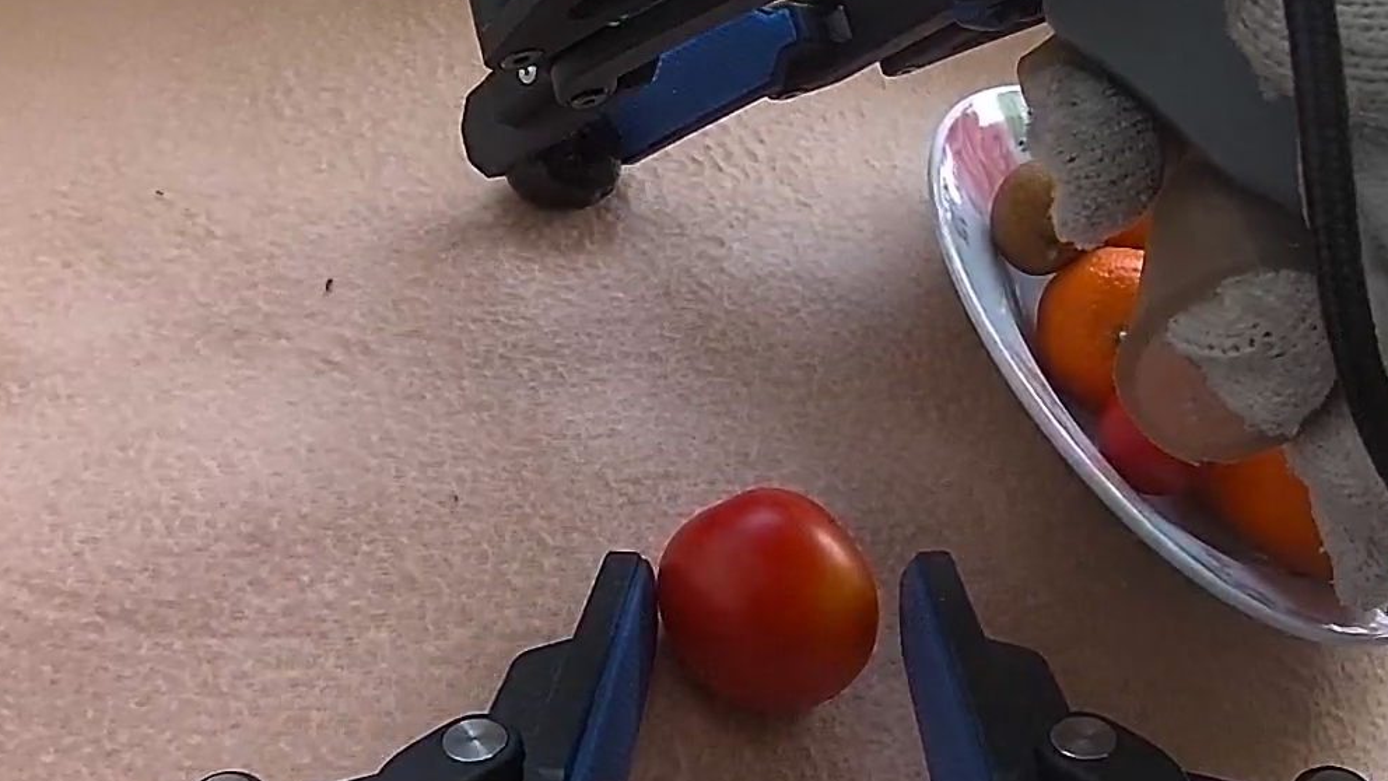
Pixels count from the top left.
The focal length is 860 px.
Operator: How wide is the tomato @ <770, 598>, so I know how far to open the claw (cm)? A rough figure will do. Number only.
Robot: 3
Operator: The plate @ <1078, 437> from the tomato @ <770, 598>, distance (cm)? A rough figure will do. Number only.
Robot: 6
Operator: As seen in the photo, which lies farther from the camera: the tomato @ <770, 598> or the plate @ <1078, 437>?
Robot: plate
